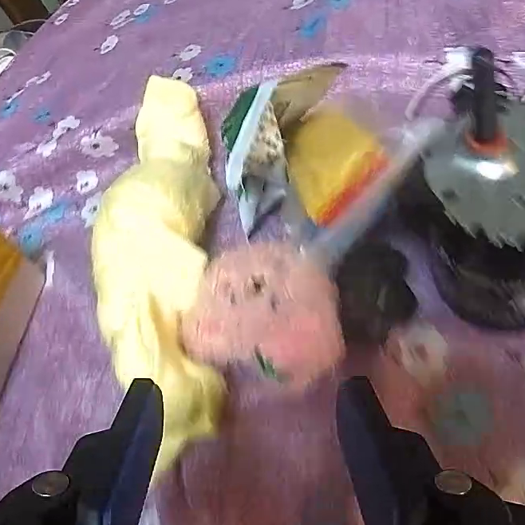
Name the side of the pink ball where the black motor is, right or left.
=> right
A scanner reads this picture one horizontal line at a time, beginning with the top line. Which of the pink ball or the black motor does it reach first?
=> the black motor
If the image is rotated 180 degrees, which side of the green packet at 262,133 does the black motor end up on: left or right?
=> left
